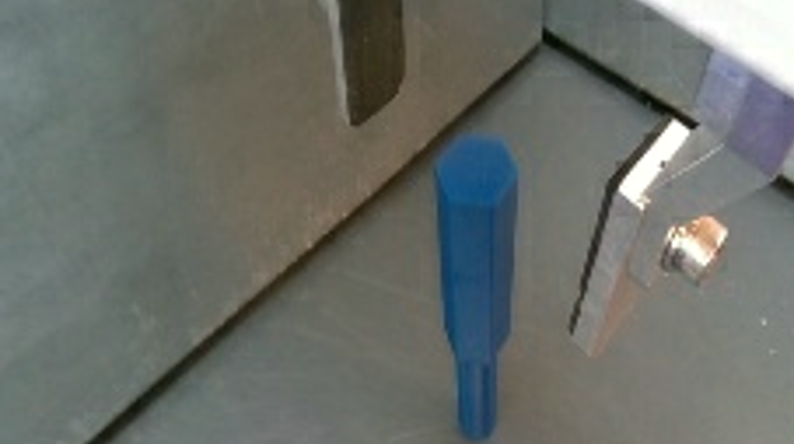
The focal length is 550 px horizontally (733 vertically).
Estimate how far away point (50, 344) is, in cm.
21.2
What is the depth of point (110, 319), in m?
0.222
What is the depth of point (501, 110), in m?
0.320
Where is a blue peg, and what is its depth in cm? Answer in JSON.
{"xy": [477, 176], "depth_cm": 14.5}
